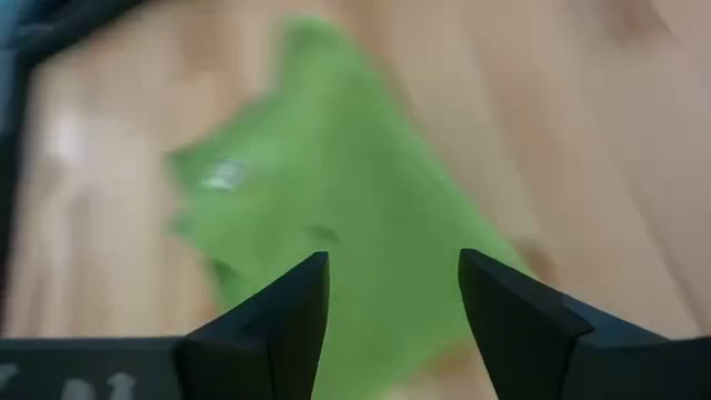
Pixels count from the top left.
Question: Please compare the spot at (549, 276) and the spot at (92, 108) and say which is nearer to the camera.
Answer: the spot at (549, 276)

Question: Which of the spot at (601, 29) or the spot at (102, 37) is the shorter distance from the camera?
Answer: the spot at (601, 29)

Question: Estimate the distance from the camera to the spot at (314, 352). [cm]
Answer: 8.6 centimeters

